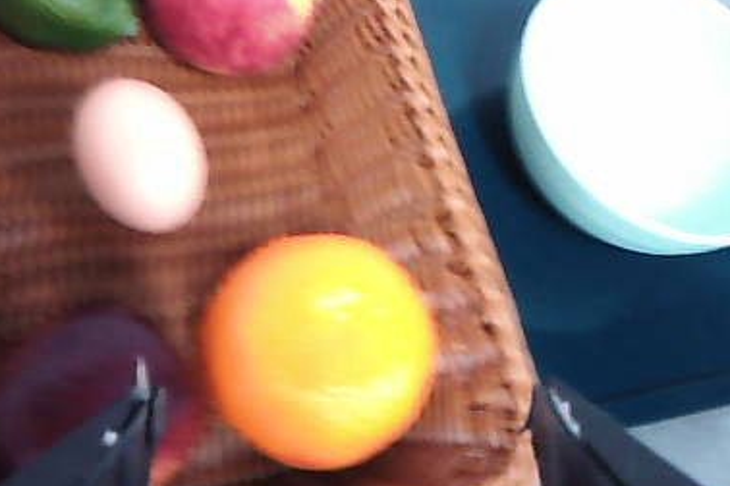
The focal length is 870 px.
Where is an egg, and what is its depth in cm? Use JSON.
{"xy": [140, 151], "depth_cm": 30.3}
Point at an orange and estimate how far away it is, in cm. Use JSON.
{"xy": [319, 336], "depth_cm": 27.2}
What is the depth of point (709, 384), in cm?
39.1
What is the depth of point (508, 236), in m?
0.395
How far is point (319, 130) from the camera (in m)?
0.371
